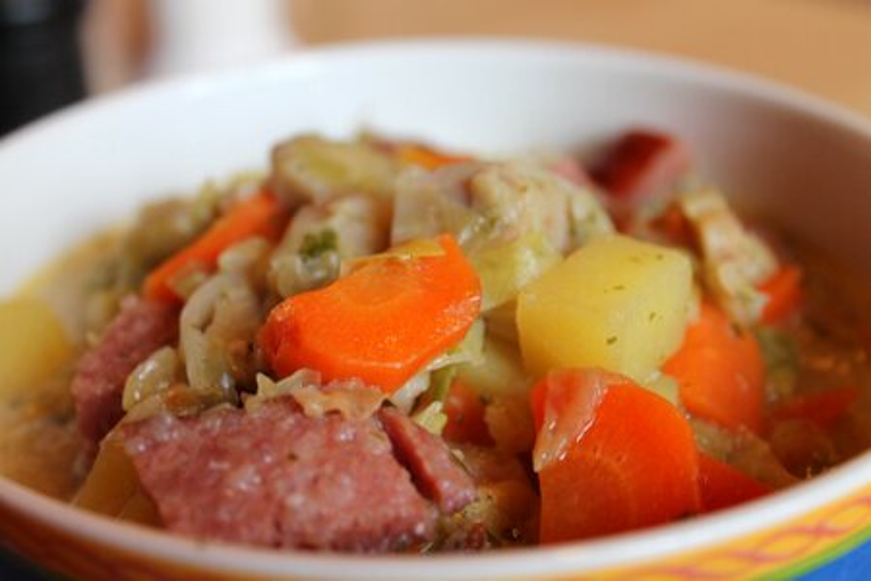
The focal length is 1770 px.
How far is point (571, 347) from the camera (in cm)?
24.9
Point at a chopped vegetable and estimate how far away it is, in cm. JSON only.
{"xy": [376, 320], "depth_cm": 24.4}
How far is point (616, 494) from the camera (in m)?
0.235
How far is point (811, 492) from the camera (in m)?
0.210
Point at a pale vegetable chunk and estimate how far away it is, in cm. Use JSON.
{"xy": [606, 308], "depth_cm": 25.3}
